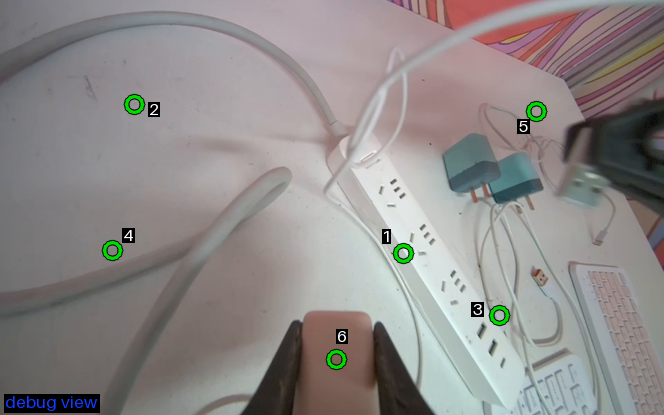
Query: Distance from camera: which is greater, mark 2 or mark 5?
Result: mark 5
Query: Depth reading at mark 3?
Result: about 21.9 cm
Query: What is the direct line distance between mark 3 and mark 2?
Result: about 33.5 cm
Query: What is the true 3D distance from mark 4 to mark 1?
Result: about 17.7 cm
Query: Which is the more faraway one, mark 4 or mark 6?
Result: mark 4
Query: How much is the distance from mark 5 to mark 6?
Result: about 53.5 cm
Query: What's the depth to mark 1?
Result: about 17.2 cm
